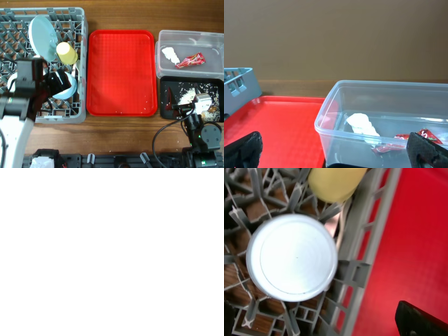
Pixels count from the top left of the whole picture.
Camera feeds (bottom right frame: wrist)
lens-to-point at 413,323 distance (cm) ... 8.4
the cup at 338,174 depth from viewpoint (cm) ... 19.9
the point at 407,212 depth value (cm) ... 35.9
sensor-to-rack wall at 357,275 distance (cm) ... 22.7
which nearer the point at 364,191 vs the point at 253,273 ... point at 253,273
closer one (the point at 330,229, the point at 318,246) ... point at 318,246
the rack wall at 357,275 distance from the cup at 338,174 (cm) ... 12.7
